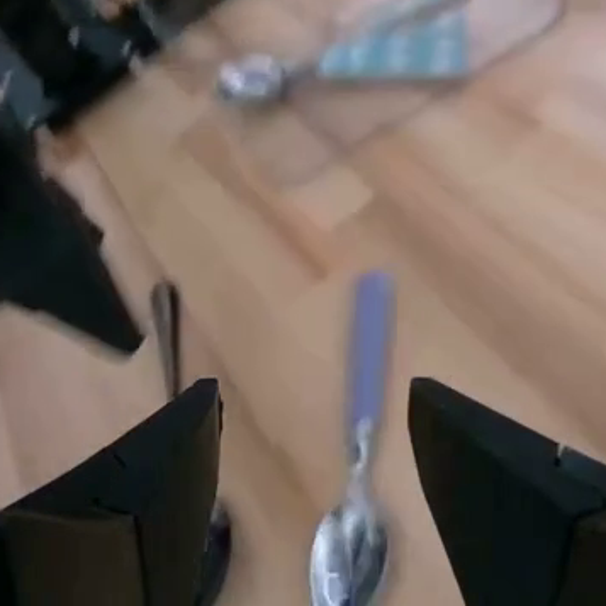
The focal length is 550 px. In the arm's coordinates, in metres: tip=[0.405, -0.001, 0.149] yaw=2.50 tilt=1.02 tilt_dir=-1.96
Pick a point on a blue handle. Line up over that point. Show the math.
Blue handle: at (374, 294)
Where the gripper would land: (439, 548)
Offset right in the picture: about -0.013 m
Offset up in the picture: about 0.130 m
Picture right, in the arm's axes = (cos(yaw), sin(yaw)) = (cos(2.50), sin(2.50)) = (-0.801, 0.598)
Picture up, in the arm's axes = (-sin(yaw), cos(yaw)) = (-0.598, -0.801)
Move = offset right * picture right + offset up * picture up = -0.013 * (-0.801, 0.598) + 0.130 * (-0.598, -0.801) = (-0.067, -0.112) m
New position = tip + move = (0.405, -0.001) + (-0.067, -0.112) = (0.338, -0.113) m
Distance to move = sqrt((-0.067)^2 + (-0.112)^2) = 0.131 m
Lined up already (within 0.02 m)? 0.131 >= 0.02, so no
